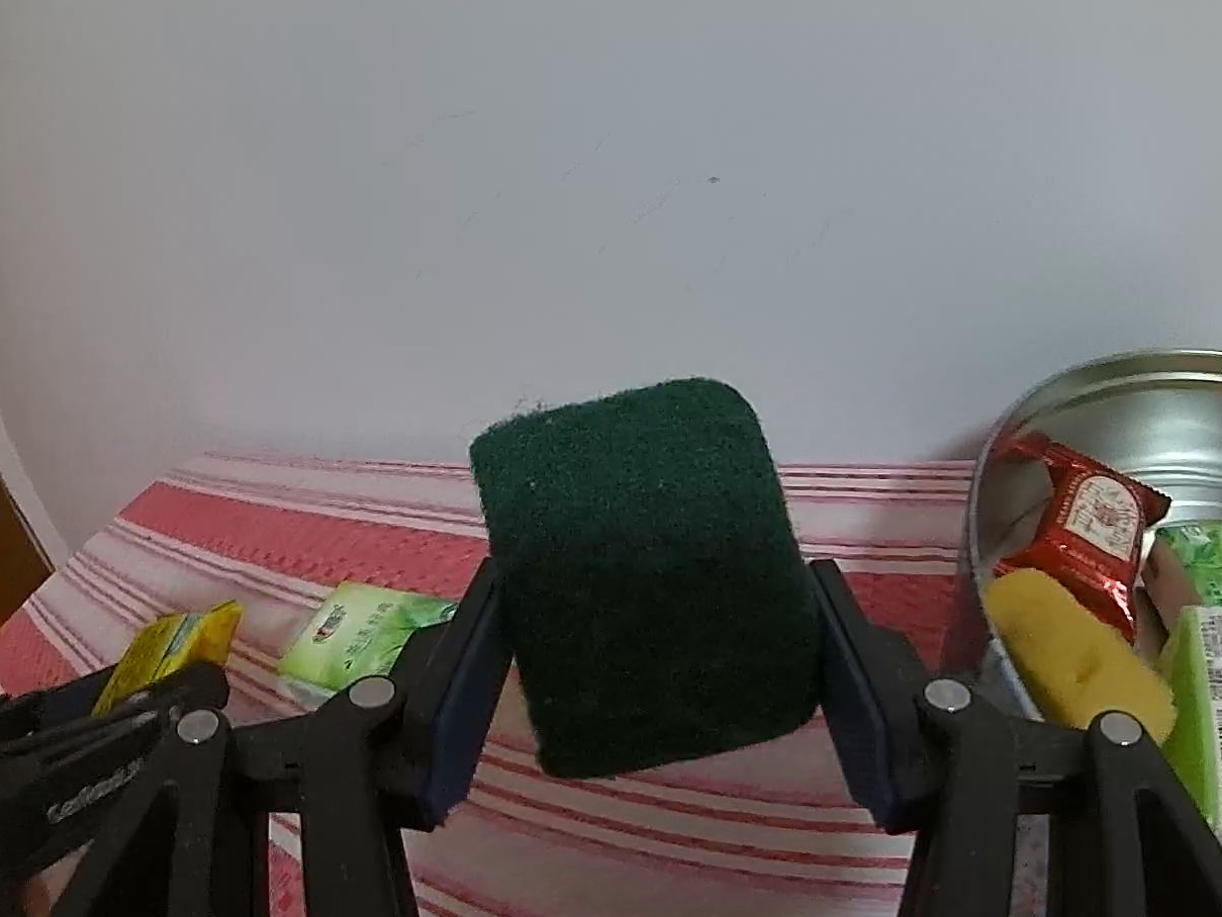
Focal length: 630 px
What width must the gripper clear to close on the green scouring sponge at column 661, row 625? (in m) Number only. 0.050
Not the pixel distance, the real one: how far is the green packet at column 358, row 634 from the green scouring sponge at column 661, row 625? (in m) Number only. 0.159
